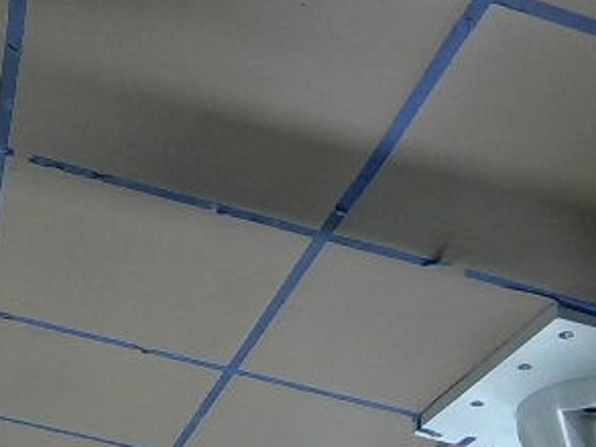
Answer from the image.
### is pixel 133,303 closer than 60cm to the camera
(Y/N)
N

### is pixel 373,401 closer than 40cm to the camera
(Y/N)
N

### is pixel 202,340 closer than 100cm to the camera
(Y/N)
Y

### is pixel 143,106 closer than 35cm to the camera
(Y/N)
N

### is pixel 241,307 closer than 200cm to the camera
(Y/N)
Y

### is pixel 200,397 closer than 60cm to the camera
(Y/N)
N

